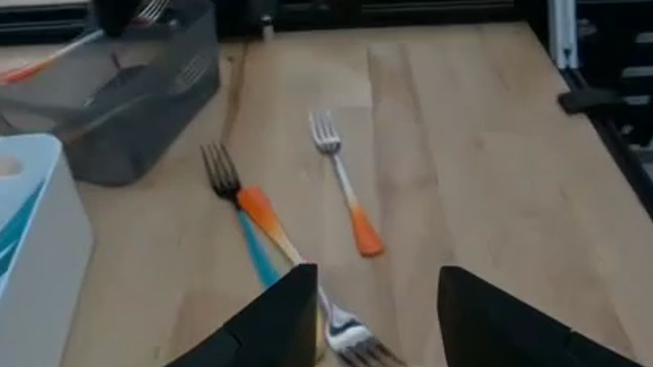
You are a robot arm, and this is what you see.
<question>Tell me: right or left, which direction moves the gripper away from the blue-handled fork @ x=253, y=239?
[A] left
[B] right</question>
<answer>[B] right</answer>
<question>Is the Euclidean distance from the gripper fingertips to the silver fork @ x=361, y=347 greater than 410 millimetres?
[A] Yes
[B] No</question>
<answer>[B] No</answer>
<question>To head to the silver fork @ x=361, y=347, should the blue-handled fork @ x=253, y=239 move down or up in the image?
[A] down
[B] up</question>
<answer>[A] down</answer>
